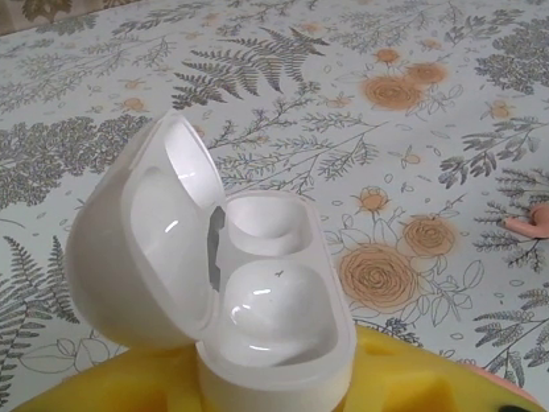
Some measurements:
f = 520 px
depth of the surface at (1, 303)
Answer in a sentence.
The surface at (1, 303) has a depth from the camera of 25.6 centimetres.
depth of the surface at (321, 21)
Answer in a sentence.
The surface at (321, 21) has a depth from the camera of 47.1 centimetres.
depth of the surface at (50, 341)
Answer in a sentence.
The surface at (50, 341) has a depth from the camera of 24.1 centimetres.
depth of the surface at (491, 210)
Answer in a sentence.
The surface at (491, 210) has a depth from the camera of 29.9 centimetres.
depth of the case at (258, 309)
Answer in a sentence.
The case at (258, 309) has a depth from the camera of 7.7 centimetres.
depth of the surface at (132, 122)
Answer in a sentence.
The surface at (132, 122) has a depth from the camera of 36.3 centimetres.
